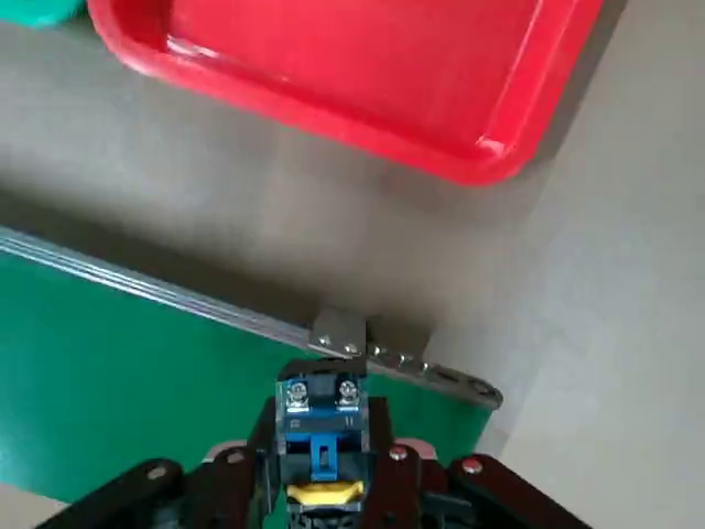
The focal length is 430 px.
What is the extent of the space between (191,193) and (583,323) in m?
0.281

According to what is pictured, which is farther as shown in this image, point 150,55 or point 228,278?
point 228,278

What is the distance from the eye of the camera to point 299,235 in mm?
286

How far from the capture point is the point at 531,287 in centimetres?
28.8

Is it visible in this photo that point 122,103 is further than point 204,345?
Yes

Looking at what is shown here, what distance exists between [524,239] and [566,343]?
0.266 feet

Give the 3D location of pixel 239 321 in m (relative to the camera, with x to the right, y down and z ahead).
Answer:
(-0.063, 0.030, 0.234)

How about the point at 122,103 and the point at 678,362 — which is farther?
the point at 678,362

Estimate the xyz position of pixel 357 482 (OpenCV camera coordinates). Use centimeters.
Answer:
(0.1, 6.5, 12.8)

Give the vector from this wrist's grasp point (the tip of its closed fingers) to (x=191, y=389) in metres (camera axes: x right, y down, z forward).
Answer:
(-0.084, 0.015, 0.085)

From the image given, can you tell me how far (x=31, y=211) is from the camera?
0.291m

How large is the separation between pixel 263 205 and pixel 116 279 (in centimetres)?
9.9

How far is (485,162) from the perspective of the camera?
0.239 m

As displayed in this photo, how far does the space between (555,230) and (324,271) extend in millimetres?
155

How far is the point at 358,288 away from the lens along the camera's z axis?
0.962ft

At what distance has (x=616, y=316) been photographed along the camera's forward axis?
290mm

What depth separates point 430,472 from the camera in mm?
107

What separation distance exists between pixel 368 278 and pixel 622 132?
18.4 centimetres

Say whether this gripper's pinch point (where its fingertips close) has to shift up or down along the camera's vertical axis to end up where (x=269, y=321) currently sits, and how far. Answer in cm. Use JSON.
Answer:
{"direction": "up", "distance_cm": 2.3}

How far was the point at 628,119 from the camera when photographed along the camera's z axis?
26.0 centimetres

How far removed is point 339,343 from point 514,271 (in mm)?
130

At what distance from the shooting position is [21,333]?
0.779 ft

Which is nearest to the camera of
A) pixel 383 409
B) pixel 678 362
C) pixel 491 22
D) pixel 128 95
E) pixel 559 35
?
pixel 383 409

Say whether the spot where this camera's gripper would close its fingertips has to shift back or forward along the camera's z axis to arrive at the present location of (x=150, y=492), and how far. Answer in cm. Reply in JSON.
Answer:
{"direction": "back", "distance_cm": 5.9}

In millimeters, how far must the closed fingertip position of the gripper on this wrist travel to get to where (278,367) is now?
86

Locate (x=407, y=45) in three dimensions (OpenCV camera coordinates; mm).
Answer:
(32, -132, 253)

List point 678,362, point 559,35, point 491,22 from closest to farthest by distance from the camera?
point 559,35 < point 491,22 < point 678,362
